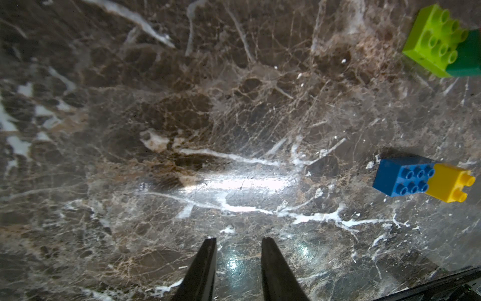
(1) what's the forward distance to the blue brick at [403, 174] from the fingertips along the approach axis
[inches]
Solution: 2.8 in
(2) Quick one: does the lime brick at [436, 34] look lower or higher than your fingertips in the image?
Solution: higher
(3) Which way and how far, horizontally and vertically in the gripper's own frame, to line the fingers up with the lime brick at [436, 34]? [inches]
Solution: right: 6.4 in / up: 4.1 in
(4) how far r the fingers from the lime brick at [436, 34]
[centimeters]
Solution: 21.7 cm
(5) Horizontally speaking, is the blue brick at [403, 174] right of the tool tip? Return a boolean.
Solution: true
